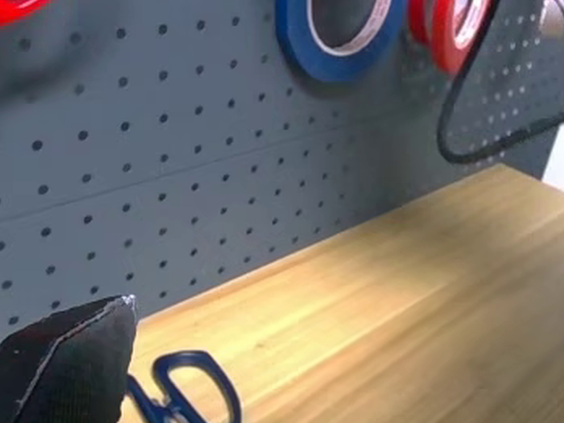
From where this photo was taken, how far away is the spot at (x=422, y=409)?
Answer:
The spot at (x=422, y=409) sits about 14.6 inches away.
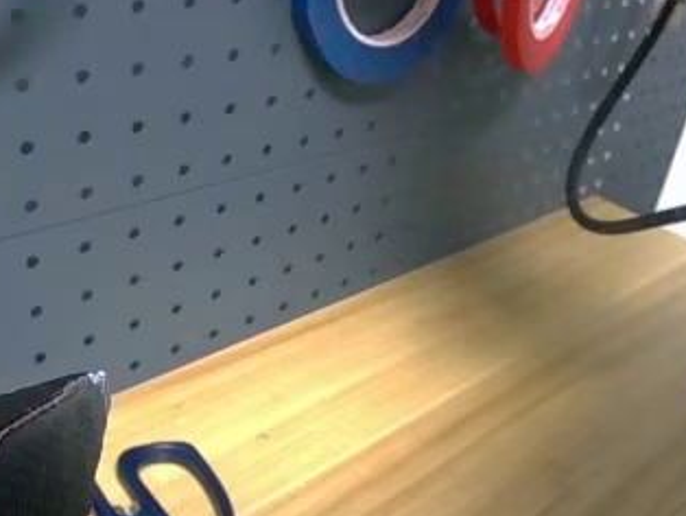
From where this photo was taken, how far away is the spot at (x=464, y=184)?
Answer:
The spot at (x=464, y=184) sits about 22.2 inches away.
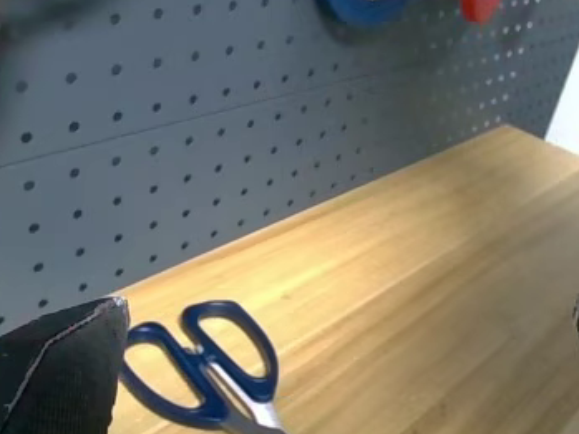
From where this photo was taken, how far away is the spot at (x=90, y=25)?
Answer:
The spot at (x=90, y=25) sits about 11.9 inches away.
